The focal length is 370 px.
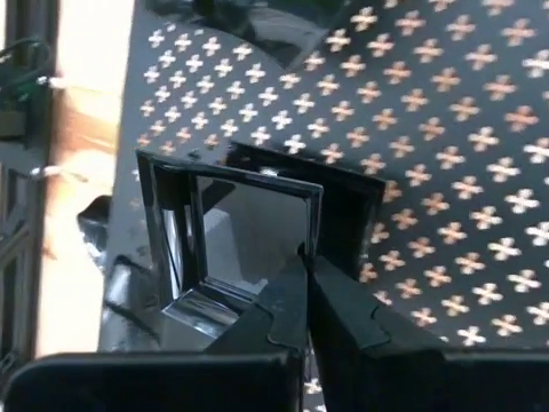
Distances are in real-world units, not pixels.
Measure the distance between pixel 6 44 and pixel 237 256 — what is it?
20.59 inches

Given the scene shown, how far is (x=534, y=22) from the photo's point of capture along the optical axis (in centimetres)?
10.8

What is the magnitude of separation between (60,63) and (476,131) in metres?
0.490

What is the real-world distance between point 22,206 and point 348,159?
51.3 cm

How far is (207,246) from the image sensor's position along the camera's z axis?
0.459 feet

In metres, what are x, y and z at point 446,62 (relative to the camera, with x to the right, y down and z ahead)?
(0.056, -0.046, 0.120)

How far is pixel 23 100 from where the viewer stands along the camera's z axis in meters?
0.444

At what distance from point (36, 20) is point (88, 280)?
0.331m

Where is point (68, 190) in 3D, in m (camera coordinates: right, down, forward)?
(-0.264, -0.020, 0.474)

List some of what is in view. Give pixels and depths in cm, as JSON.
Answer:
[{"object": "small square black dish", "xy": [244, 229], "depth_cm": 13.2}]

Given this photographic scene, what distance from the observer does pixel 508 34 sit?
111 mm

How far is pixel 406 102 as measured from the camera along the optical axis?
0.417ft

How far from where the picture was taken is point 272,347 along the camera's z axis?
0.058m

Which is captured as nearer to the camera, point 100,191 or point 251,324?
point 251,324

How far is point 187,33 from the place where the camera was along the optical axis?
0.557ft

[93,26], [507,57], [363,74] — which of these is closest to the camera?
[507,57]

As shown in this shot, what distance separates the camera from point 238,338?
6.1cm

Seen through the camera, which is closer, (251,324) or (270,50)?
(251,324)
